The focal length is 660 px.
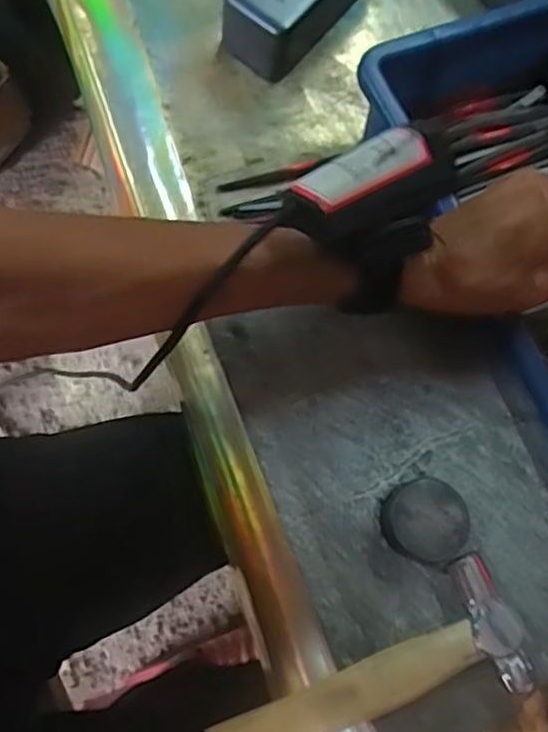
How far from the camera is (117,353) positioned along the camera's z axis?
0.938 m

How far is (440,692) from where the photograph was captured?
1.042ft

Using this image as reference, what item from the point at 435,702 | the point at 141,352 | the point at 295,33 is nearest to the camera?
the point at 435,702

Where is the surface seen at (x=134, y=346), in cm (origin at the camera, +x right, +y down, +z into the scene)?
(-20.2, -2.9, 93.9)

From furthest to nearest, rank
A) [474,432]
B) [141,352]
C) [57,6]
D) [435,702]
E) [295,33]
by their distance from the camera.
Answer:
1. [141,352]
2. [57,6]
3. [295,33]
4. [474,432]
5. [435,702]

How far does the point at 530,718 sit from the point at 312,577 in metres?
0.154

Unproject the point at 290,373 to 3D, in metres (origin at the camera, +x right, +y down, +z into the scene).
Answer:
(0.009, 0.004, 0.356)

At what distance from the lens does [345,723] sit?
29.8cm

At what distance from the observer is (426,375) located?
13.97 inches

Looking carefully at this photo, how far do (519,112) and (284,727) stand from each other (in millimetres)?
374

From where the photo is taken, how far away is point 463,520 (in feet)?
1.052

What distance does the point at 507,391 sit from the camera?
0.354 meters

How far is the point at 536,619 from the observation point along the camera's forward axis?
33.2 cm

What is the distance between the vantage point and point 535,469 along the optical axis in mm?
348

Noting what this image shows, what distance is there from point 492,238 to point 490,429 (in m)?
0.106

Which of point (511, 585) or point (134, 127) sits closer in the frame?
point (511, 585)

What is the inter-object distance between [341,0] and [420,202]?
245 mm

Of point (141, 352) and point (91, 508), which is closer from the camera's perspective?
point (91, 508)

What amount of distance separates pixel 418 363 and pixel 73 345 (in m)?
0.182

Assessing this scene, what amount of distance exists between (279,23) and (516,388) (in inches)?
10.35

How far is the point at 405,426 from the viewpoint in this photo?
348mm

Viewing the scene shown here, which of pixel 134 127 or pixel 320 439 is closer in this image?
pixel 320 439

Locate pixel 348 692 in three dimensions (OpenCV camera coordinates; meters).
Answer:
(0.033, 0.145, 0.303)
